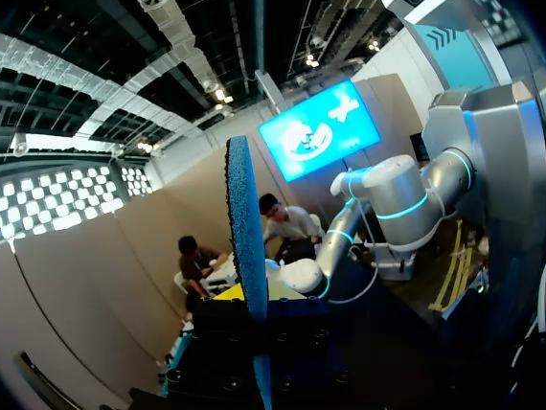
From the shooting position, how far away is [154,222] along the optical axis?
7.709 ft

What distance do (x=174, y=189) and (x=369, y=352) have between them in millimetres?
2694

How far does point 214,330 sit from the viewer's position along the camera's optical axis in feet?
0.24

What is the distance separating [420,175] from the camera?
1.009 ft

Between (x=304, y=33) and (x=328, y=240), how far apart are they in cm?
588.9

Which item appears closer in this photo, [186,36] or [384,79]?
[384,79]

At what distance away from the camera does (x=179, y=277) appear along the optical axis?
2287 millimetres

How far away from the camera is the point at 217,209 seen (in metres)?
2.44

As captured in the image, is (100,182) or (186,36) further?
(100,182)

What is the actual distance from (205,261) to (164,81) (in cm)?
422.5

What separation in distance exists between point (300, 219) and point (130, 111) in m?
4.36

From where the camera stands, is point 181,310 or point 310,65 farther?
point 310,65

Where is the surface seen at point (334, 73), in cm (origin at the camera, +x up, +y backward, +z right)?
(476.5, -601.6, 232.6)

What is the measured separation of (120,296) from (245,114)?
6.64 meters

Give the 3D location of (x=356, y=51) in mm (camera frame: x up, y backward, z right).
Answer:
(5309, -5110, 3028)

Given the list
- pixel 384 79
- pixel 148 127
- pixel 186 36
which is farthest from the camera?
pixel 148 127

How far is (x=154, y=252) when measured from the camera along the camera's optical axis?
2226 mm

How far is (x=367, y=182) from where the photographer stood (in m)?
0.36

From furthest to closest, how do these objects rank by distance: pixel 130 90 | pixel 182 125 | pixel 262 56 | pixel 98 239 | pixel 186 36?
pixel 182 125, pixel 262 56, pixel 130 90, pixel 186 36, pixel 98 239

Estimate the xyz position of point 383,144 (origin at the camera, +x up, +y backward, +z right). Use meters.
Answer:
(0.692, -2.025, 1.291)

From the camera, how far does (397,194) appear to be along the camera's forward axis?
1.015 ft

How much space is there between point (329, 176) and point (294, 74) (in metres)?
5.85

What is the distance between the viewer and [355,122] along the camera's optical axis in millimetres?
1623
